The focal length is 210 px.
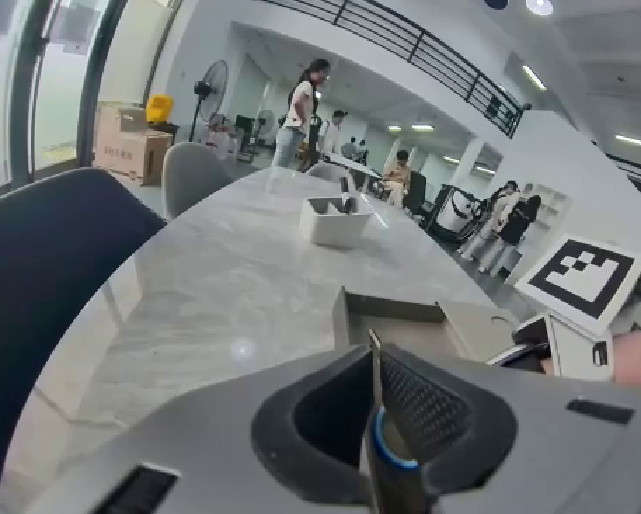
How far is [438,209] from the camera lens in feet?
11.46

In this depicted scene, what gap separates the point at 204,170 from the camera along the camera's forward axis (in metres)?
0.59

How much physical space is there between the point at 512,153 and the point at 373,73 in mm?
3319

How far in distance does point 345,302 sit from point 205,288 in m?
0.16

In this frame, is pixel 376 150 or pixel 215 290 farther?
pixel 376 150

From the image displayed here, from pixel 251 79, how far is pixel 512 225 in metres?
6.76

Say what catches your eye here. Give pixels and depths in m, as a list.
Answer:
- white container (334, 218): 0.374 m

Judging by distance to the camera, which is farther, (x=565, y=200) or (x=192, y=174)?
(x=565, y=200)

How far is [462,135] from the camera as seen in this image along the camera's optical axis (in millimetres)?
3763

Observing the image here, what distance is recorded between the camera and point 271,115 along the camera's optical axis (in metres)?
5.17

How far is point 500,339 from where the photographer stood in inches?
8.53

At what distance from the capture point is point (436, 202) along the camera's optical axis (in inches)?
139.43

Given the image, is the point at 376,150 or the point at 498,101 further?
the point at 376,150

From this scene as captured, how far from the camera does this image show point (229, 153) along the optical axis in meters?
3.48

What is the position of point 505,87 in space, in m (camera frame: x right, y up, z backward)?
(4.315, 4.201, -2.955)

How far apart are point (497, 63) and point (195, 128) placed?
592.0 centimetres

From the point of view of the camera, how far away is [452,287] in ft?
1.36

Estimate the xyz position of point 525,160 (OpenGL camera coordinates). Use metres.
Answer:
(3.919, 1.875, -2.660)
